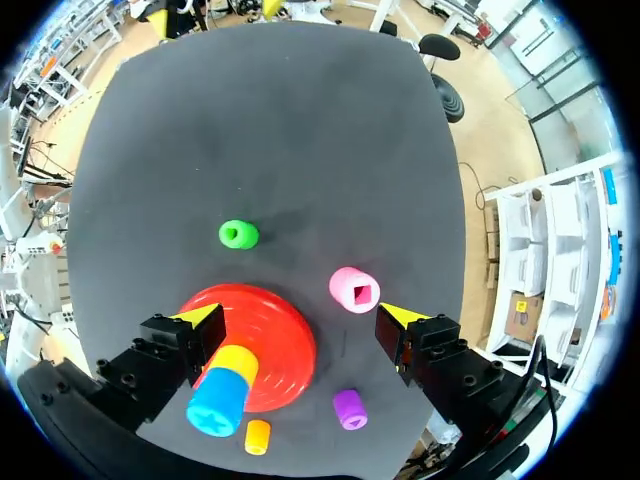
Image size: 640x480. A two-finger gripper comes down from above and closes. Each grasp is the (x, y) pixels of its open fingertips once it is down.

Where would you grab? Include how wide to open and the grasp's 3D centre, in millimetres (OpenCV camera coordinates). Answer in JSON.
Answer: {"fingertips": [[334, 311], [367, 264]], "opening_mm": 57, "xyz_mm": [43, 54, 201]}

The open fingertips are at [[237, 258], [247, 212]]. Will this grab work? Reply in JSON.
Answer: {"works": true}

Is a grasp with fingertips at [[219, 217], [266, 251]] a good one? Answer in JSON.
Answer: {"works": true}

